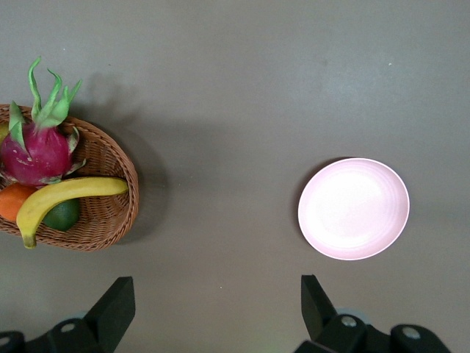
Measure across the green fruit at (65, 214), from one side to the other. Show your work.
Real span ≈ 4.9 cm
Edge pixels: (56, 205), (74, 224)
Span in pixels = √((74 − 56)² + (224 − 205)²) = 26 px
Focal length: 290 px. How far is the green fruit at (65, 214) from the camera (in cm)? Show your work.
Distance = focal length × real span ÷ span in pixels = 290 × 4.9 ÷ 26 = 54.7 cm
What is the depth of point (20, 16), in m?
0.491
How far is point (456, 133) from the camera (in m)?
0.483
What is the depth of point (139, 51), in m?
0.492
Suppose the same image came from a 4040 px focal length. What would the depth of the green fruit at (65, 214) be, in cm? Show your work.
Distance = focal length × real span ÷ span in pixels = 4040 × 4.9 ÷ 26 = 761.4 cm
